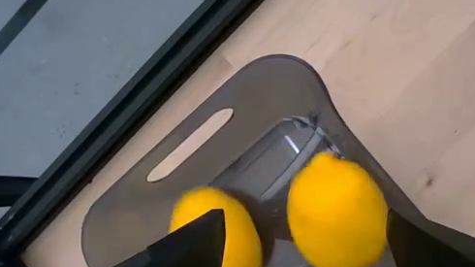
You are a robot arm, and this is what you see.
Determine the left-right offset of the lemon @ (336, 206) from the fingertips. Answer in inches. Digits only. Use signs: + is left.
-0.7
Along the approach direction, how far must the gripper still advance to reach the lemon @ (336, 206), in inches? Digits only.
1.6
